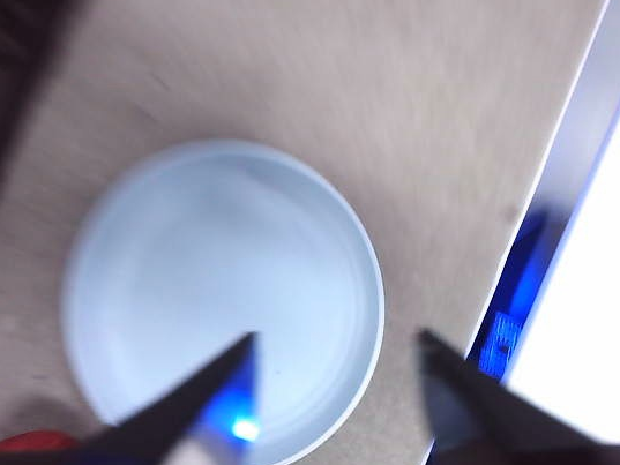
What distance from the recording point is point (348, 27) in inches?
13.82

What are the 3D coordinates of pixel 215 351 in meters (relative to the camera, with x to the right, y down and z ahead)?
(-0.061, 0.077, 0.342)

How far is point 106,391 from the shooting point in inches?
13.30

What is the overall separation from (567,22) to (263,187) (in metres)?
0.217

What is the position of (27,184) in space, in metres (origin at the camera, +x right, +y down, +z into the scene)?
(-0.202, -0.035, 0.390)

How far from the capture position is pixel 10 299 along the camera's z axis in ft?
1.255

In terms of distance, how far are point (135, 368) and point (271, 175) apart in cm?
15.5

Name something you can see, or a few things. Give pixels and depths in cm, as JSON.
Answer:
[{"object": "apple", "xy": [30, 441], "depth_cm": 35.8}, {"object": "plate", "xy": [218, 298], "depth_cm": 34.5}]

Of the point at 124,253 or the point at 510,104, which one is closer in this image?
the point at 510,104

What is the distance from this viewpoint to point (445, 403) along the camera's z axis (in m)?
0.103

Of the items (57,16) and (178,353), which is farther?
(57,16)

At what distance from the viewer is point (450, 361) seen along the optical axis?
0.348 feet

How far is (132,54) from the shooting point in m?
0.381

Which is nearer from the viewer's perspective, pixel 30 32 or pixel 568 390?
pixel 568 390

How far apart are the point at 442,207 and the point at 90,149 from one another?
248 mm

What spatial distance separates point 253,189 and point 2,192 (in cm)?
19.0

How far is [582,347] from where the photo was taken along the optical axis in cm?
31.0

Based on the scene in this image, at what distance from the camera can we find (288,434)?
32.6 cm
